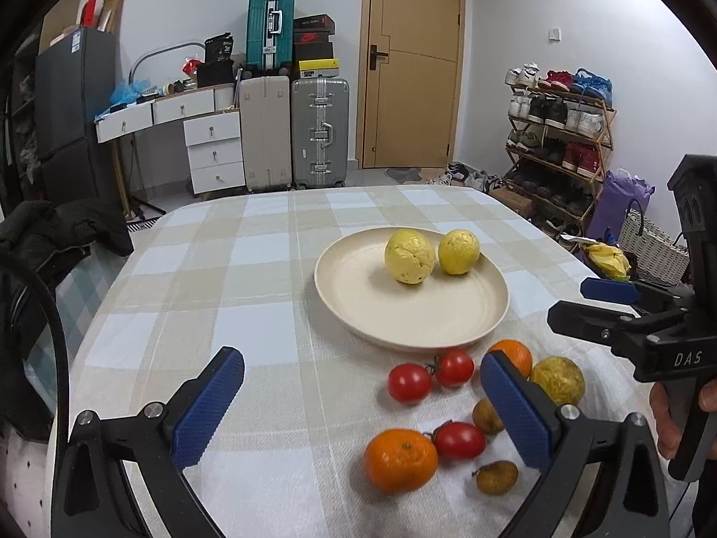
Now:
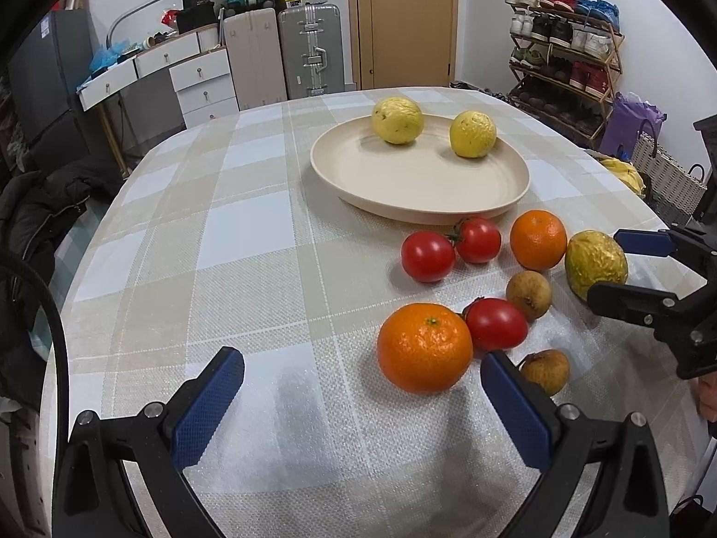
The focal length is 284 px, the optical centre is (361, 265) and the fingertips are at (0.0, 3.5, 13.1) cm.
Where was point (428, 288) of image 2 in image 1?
[408, 407]
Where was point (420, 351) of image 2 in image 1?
[396, 466]
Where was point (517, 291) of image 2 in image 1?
[481, 415]
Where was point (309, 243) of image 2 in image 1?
[310, 360]
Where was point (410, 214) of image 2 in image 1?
[398, 346]
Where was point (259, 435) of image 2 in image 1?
[267, 514]
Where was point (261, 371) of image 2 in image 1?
[269, 466]
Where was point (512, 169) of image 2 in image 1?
[493, 286]
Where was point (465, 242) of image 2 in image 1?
[442, 372]
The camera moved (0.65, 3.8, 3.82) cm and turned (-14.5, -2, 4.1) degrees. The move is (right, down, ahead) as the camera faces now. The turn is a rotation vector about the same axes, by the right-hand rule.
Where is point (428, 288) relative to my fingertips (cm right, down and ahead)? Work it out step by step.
Same point in image 1: (408, 407)
Lens distortion: too large to triangulate
Estimated depth ≈ 17.1 cm
Right of the camera = (x - centre x) × depth / focal length = (428 - 361) × 17.1 / 284 = 4.0 cm
Down from the camera = (y - centre y) × depth / focal length = (288 - 265) × 17.1 / 284 = 1.4 cm
From the fingertips = (right, down, depth) - fingertips = (4.0, 1.4, 17.1) - (0.0, 3.5, 13.1) = (4.0, -2.1, 4.0) cm
Between the fingers? no
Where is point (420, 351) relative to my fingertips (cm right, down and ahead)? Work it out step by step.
Same point in image 1: (396, 466)
Lens distortion: too large to triangulate
Estimated depth ≈ 10.7 cm
Right of the camera ≈ 2.3 cm
Down from the camera ≈ 3.4 cm
From the fingertips = (right, down, depth) - fingertips = (2.3, 3.4, 10.7) - (0.0, 3.5, 13.1) = (2.3, -0.1, -2.4) cm
Between the fingers? maybe
